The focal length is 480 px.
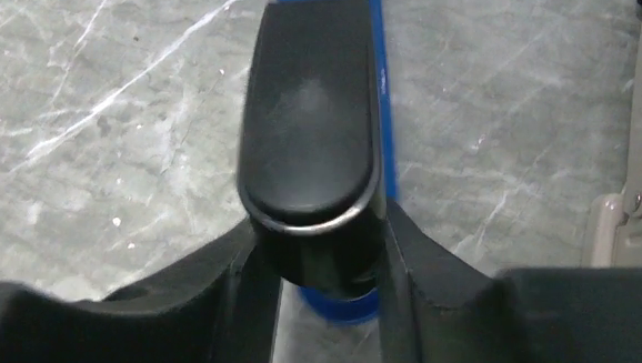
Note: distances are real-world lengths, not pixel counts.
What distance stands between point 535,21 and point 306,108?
0.388 feet

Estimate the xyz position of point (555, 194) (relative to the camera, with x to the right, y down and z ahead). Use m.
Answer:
(0.079, 0.005, 0.158)

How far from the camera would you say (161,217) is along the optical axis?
0.18 meters

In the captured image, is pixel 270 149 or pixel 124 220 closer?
pixel 270 149

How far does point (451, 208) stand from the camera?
16.3cm

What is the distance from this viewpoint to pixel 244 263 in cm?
9.7

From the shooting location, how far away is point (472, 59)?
17.3cm

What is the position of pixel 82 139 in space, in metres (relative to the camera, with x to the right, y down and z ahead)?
(-0.093, -0.017, 0.193)

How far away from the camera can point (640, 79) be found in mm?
148

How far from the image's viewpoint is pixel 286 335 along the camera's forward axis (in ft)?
0.54

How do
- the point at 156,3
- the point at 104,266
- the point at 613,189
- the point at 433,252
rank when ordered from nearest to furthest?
the point at 433,252 → the point at 613,189 → the point at 104,266 → the point at 156,3

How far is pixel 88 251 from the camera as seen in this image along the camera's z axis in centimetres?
18.2

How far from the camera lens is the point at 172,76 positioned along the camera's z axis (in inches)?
7.60

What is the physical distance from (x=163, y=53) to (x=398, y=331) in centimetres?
15.1

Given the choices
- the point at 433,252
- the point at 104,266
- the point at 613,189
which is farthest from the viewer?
the point at 104,266

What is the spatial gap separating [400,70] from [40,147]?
0.14 meters

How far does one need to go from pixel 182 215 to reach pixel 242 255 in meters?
0.09

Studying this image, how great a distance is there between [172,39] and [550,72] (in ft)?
0.49

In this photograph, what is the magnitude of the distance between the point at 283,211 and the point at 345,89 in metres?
0.03

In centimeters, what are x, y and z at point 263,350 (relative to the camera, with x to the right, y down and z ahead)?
(-1.4, 4.1, 12.2)

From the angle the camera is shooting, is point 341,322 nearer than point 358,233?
No

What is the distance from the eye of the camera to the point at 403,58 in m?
0.18

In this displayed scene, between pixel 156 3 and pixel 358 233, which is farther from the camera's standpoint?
pixel 156 3
